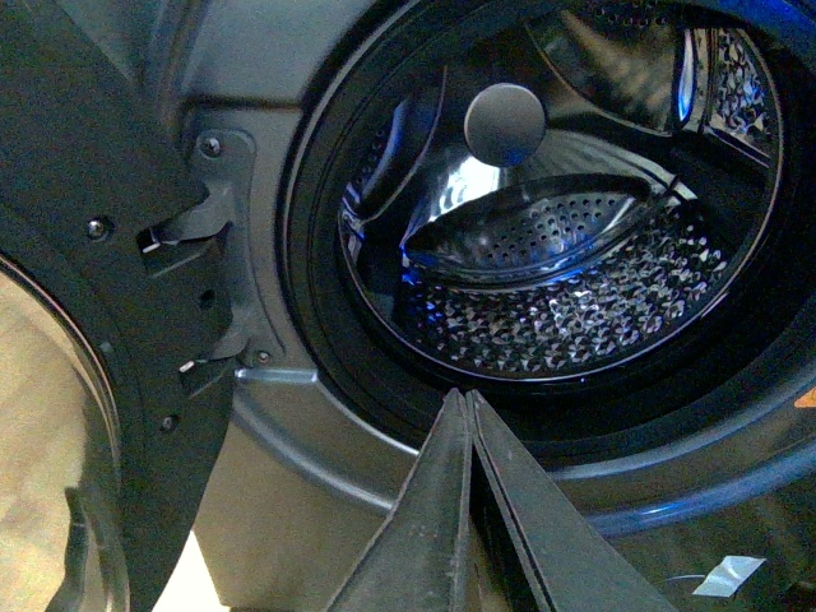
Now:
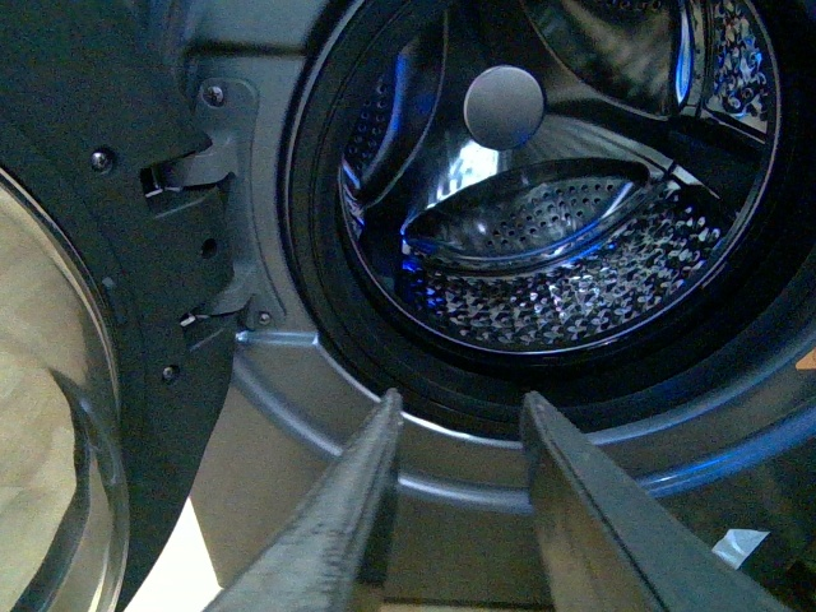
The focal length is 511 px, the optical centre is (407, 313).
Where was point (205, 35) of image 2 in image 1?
[203, 89]
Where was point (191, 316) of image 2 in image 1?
[190, 362]
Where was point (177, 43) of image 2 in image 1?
[174, 98]
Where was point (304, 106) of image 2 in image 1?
[301, 157]
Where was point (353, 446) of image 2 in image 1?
on the gripper
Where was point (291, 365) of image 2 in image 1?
[290, 402]
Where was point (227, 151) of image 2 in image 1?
[225, 201]
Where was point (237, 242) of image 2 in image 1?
[236, 287]
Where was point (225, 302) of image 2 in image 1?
[223, 347]
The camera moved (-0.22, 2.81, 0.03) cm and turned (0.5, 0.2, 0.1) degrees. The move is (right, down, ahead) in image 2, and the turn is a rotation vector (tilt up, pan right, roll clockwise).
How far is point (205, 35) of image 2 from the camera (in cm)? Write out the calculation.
In image 1: (203, 89)
Lens distortion: small
With the camera's turn undone = (203, 89) rotated by (-0.5, -0.2, -0.1) degrees = (201, 94)
Parallax in y = 94 - 35 = 59 px
Pixels from centre = 94 - 313 = -219 px
Depth = (focal length × move down - pixels from centre × move ahead) / parallax = (511 × 2.81 - (-219) × 0.03) / 59 = (1435.91 - (-6.57)) / 59 = 1442.48 / 59 = 24.4 cm
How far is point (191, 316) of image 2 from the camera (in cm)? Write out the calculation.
In image 1: (190, 362)
Lens distortion: small
With the camera's turn undone = (190, 362) rotated by (-0.5, -0.2, -0.1) degrees = (188, 367)
Parallax in y = 367 - 316 = 51 px
Pixels from centre = 367 - 313 = 54 px
Depth = (focal length × move down - pixels from centre × move ahead) / parallax = (511 × 2.81 - 54 × 0.03) / 51 = (1435.91 - 1.62) / 51 = 1434.29 / 51 = 28.1 cm
